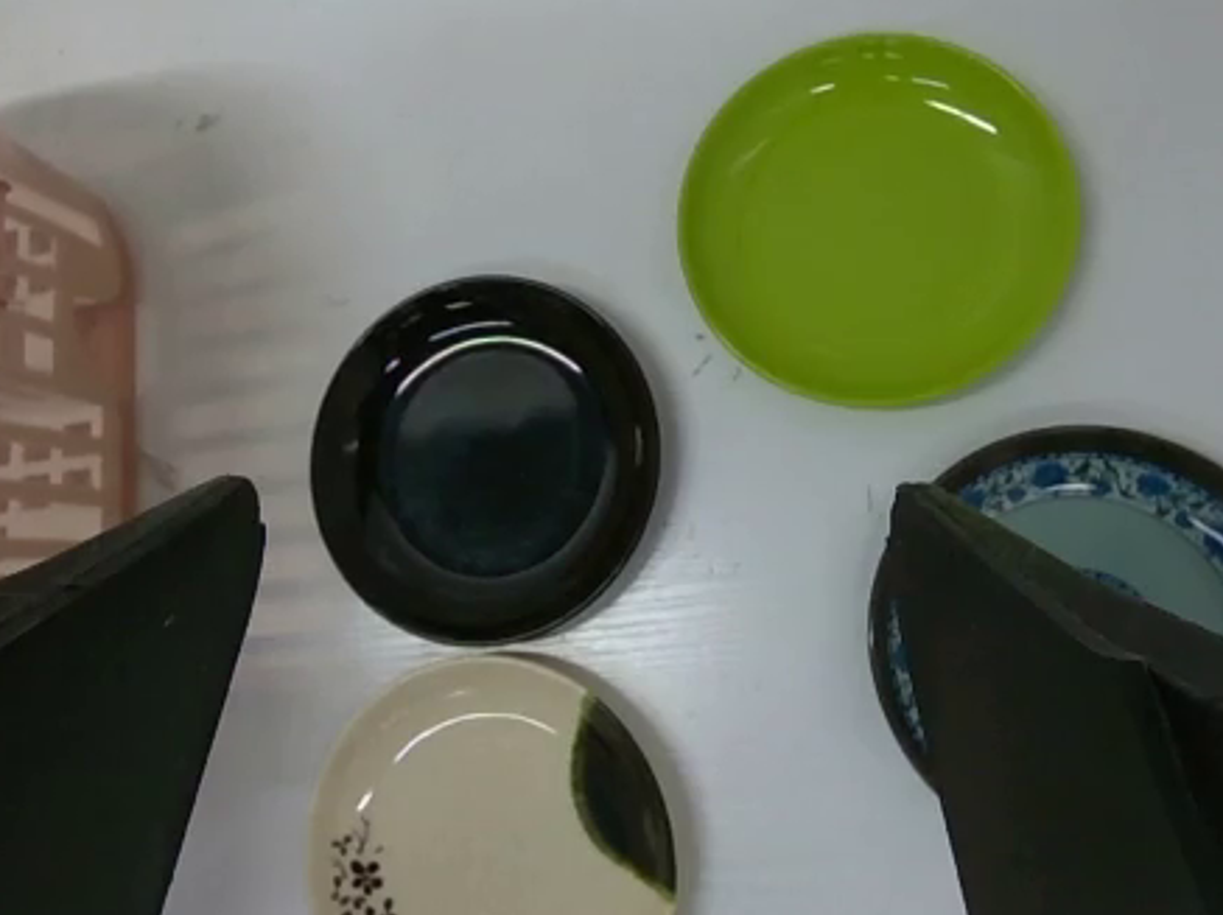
Taking min over x of the image's centre point and the lime green plate at [877, 191], which would be picked, the object or the centre? The centre
Which image direction, right or left, takes a centred tool away from the lime green plate at [877, 191]? Left
